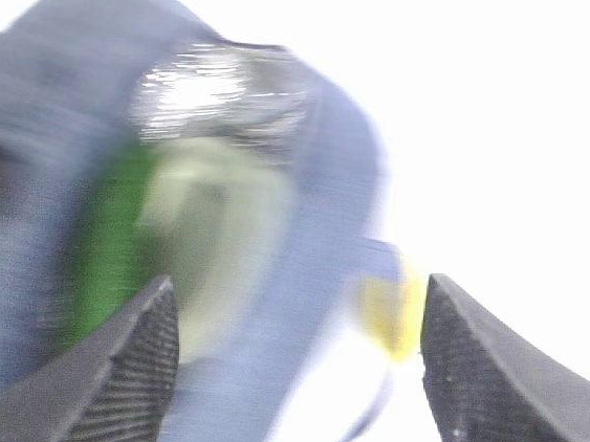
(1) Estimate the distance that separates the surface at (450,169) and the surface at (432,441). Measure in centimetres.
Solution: 16.6 centimetres
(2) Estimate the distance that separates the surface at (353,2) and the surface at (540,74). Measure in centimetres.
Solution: 11.9 centimetres
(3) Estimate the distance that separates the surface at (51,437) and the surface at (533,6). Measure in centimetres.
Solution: 29.2 centimetres
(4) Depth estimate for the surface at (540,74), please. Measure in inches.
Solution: 10.7 inches
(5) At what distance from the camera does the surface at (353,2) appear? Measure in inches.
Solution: 12.4 inches
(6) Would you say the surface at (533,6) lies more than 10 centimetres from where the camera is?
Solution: Yep
